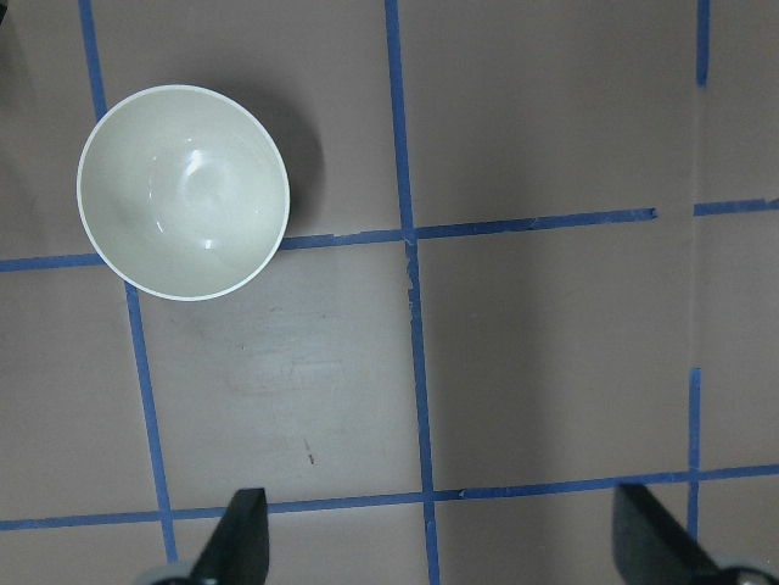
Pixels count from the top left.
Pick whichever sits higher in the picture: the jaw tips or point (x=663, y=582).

The jaw tips.

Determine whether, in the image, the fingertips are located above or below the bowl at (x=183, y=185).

Below.

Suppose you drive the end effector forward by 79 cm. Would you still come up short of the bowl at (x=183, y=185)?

No.

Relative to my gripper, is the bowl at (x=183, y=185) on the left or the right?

left

